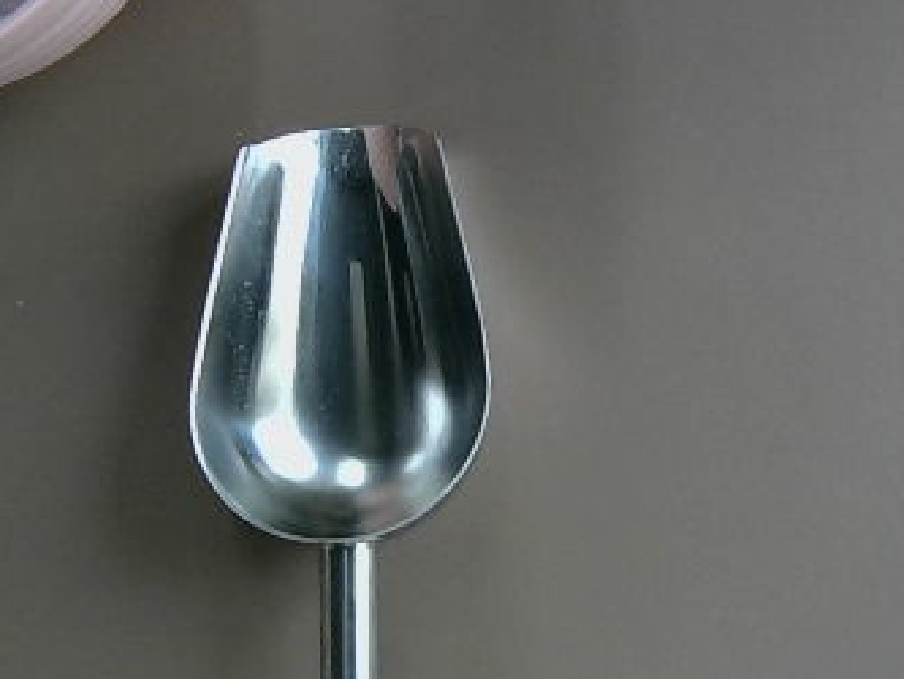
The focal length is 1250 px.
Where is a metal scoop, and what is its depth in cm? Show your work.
Location: (340, 370)
Endpoints: (199, 459), (434, 502)
Apparent size = sqrt((434 - 199)^2 + (502 - 459)^2) = 239 px
Physical size ≈ 7.6 cm
Distance from the camera = focal length * physical size / apparent size = 1250 * 7.6 / 239 = 39.7 cm
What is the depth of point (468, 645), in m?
0.435
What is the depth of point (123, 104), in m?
0.450
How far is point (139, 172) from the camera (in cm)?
44.8
